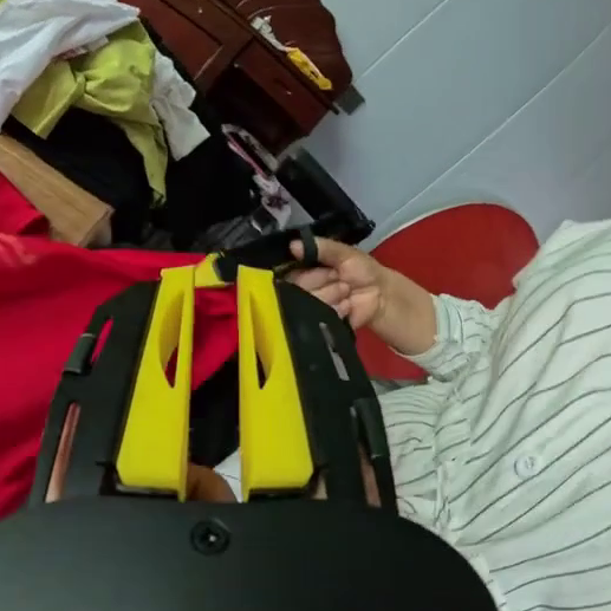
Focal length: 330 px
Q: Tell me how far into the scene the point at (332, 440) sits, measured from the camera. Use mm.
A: Approximately 75 mm
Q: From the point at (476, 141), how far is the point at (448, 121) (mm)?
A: Approximately 201 mm
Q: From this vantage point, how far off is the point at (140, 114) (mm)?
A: Approximately 469 mm
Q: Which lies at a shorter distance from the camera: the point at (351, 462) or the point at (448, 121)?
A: The point at (351, 462)
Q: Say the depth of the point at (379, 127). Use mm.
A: Approximately 1395 mm
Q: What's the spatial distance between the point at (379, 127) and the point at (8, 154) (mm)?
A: Approximately 1451 mm
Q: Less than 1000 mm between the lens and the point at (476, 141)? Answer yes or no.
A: No
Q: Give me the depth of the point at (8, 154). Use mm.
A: Approximately 331 mm
